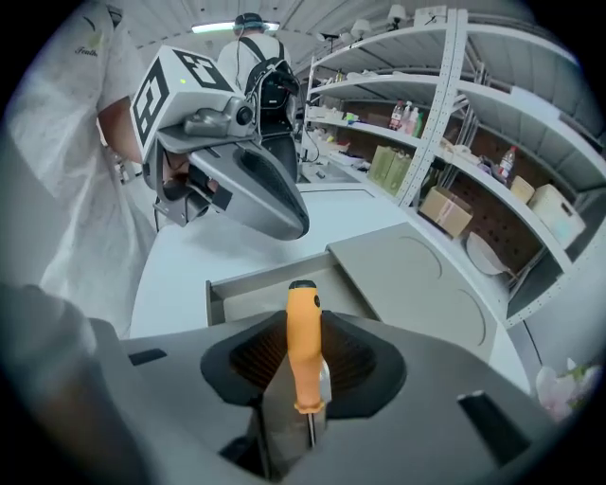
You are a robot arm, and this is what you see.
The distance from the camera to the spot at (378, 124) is 0.847 m.
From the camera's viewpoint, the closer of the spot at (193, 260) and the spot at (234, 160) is the spot at (234, 160).
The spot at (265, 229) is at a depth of 0.113 m.
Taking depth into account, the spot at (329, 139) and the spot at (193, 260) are 2.056 m apart.
